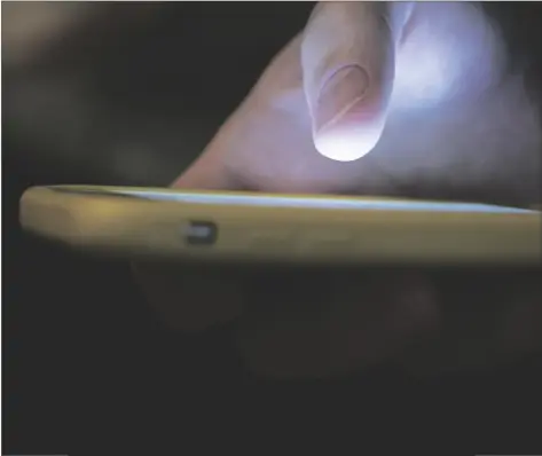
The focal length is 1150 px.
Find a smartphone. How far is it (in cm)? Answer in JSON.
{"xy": [281, 227], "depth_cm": 21.1}
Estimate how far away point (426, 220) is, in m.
0.212
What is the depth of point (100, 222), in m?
0.215
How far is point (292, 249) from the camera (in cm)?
21.0
